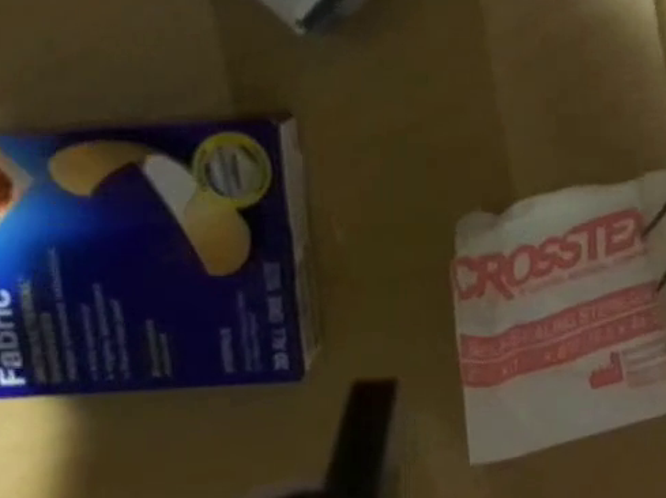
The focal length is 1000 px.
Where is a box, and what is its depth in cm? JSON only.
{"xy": [61, 263], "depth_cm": 25.7}
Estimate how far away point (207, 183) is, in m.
0.25
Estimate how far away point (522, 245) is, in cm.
29.5
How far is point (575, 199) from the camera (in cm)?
29.2
